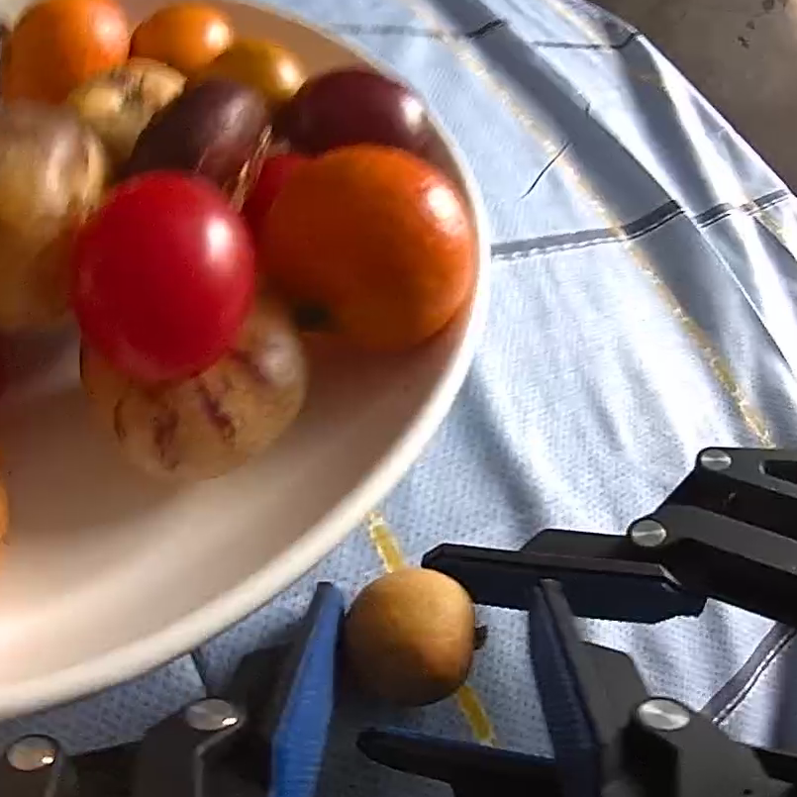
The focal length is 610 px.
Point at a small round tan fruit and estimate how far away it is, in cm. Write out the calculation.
Position in the image: (410, 637)
Edges: (346, 613), (471, 666)
Size in pixels = sqrt((471 - 346)**2 + (666 - 613)**2) = 136 px
Real size ~ 2.7 cm
Depth = focal length * real size / size in pixels = 610 * 2.7 / 136 = 12.1 cm
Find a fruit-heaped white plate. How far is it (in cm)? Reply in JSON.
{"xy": [207, 592], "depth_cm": 8.8}
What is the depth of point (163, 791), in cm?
6.1
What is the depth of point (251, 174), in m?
0.117
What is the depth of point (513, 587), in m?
0.126
